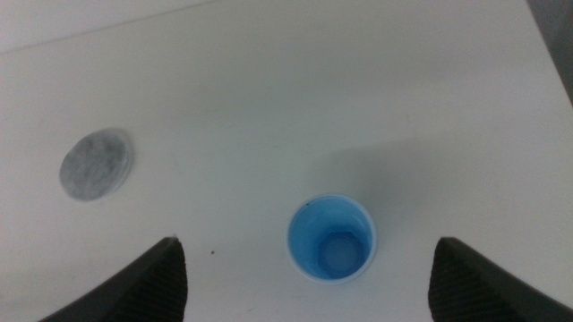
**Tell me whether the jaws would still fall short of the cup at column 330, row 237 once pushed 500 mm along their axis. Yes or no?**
no

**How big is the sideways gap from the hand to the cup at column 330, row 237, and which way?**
right by 3.5 cm

